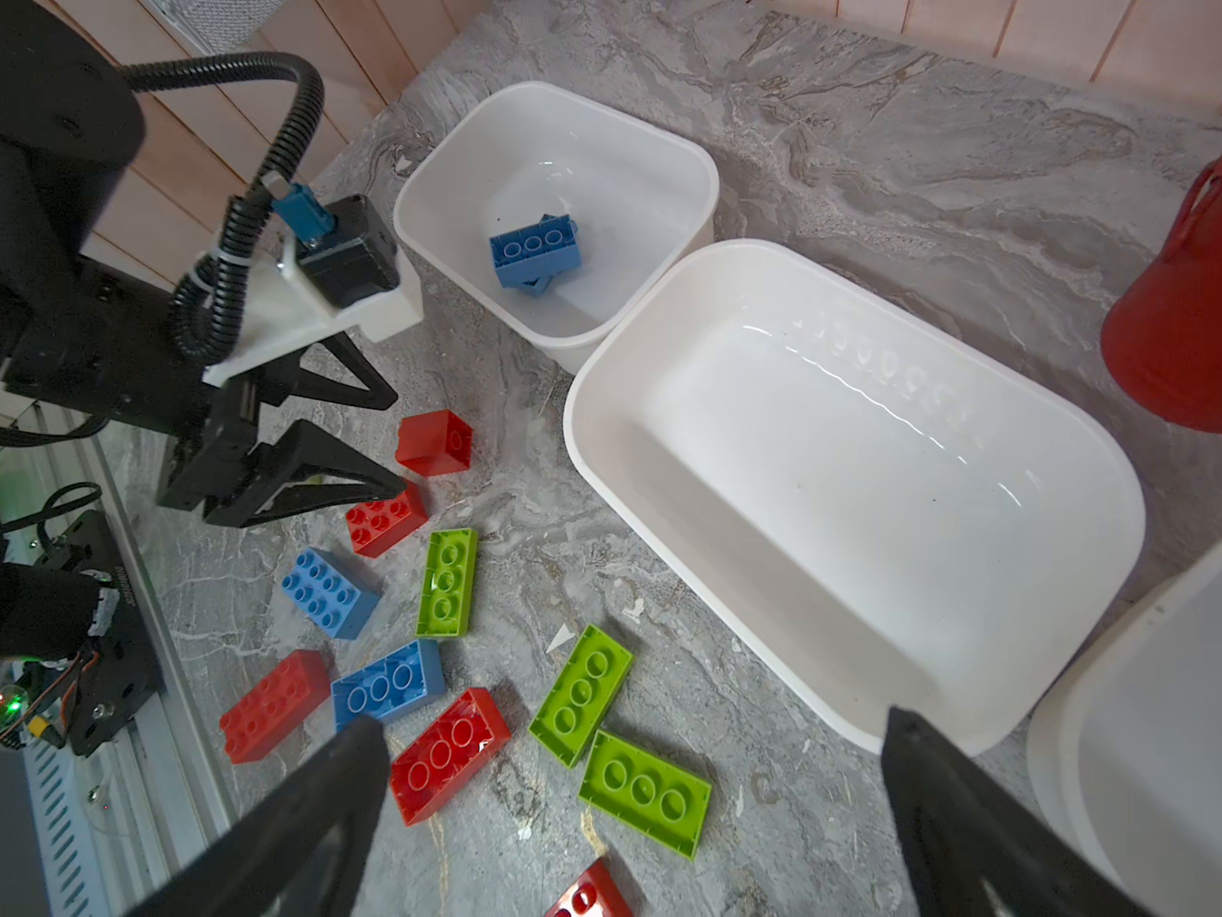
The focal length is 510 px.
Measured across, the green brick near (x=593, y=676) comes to 32mm.
